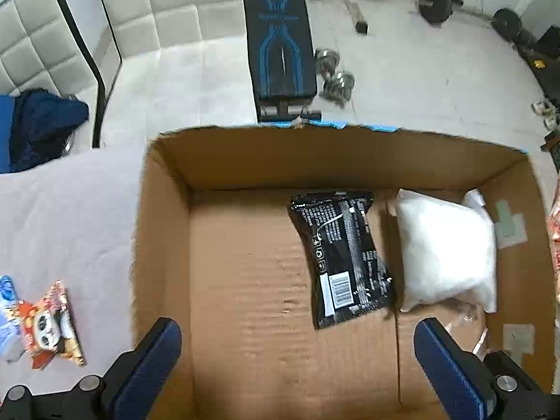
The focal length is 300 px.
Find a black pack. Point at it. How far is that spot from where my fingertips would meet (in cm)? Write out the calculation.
Where the fingertips would meet: at (295, 308), depth ≈ 13.1 cm
Black pack: at (352, 282), depth ≈ 27.3 cm
Ahead = object depth - fingertip depth = 27.3 - 13.1 = 14.2 cm
Right of the fingertips ≈ 5.3 cm
Down from the fingertips ≈ 1.4 cm
Straight-line distance = sqrt(ahead^2 + right^2 + down^2) = sqrt(14.2^2 + 5.3^2 + 1.4^2) = 15.2 cm
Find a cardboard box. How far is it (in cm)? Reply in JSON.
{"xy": [268, 407], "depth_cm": 25.1}
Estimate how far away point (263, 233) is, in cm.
29.5
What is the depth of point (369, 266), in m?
0.28
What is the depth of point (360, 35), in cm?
134.0
